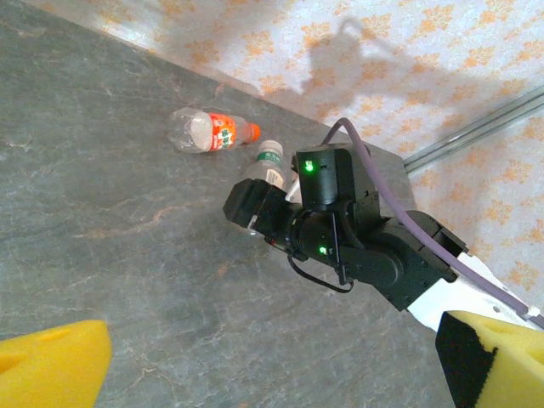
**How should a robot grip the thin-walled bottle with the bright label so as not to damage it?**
Gently, without crushing it

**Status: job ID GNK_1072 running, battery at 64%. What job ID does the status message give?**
GNK_1072

**Is the orange-label bottle at (211, 133) on the gripper's right or left side?**
left

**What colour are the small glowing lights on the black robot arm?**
The small glowing lights are green.

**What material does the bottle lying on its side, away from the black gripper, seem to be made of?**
Clear plastic

**if the hand moves 10 in straight ahead, does it still fall short of the orange-label bottle at (211, 133)
True or false?**
True

